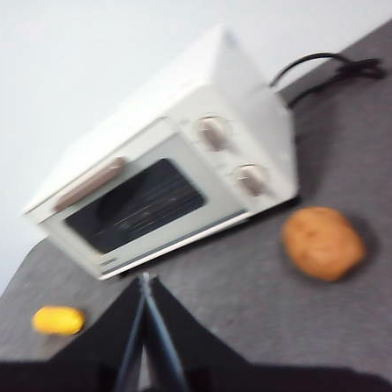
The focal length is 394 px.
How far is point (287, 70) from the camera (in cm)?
61.5
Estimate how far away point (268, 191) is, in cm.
47.7
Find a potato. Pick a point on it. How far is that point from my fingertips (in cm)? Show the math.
Where the fingertips would meet: at (148, 285), depth ≈ 13.4 cm
Potato: at (324, 243), depth ≈ 36.5 cm
Forward = object depth - fingertip depth = 36.5 - 13.4 = 23.1 cm
Right of the fingertips ≈ 16.1 cm
Down from the fingertips ≈ 0.6 cm
Distance = sqrt(forward^2 + right^2 + down^2) = sqrt(23.1^2 + 16.1^2 + 0.6^2) = 28.2 cm
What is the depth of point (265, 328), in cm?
40.6
